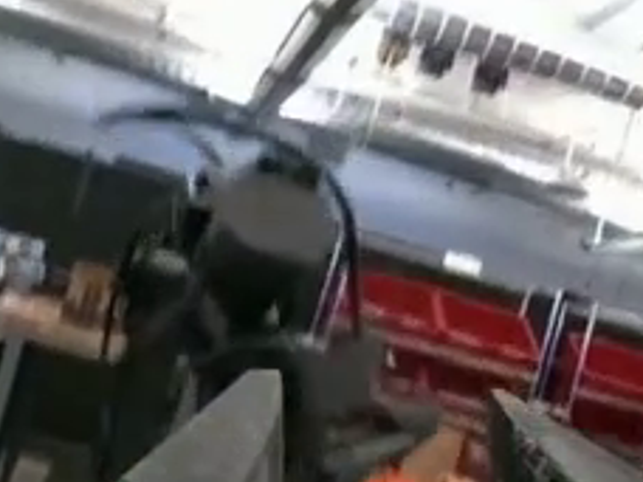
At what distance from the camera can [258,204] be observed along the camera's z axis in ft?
1.53

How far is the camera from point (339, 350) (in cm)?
44.7

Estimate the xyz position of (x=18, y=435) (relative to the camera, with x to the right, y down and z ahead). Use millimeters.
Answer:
(-1014, 649, 3001)

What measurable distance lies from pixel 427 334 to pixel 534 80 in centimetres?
139.2

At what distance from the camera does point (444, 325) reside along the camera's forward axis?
458.9 centimetres

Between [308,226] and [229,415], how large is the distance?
1.245ft

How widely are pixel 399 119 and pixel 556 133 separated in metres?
0.83

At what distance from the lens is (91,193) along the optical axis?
4.71 metres

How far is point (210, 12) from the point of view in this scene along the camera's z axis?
4705mm

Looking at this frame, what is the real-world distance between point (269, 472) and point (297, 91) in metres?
4.91

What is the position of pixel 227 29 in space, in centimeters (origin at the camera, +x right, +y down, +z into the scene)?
(-50.6, -111.9, 483.3)

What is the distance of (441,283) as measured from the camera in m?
4.75

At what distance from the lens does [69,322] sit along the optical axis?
114.00 inches

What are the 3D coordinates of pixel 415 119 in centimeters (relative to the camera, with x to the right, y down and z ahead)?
(50.2, -65.3, 496.2)

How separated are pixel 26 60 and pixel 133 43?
61.4 cm

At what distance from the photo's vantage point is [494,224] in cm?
517.8

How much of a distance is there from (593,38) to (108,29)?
2.48 meters

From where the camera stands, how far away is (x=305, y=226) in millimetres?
470
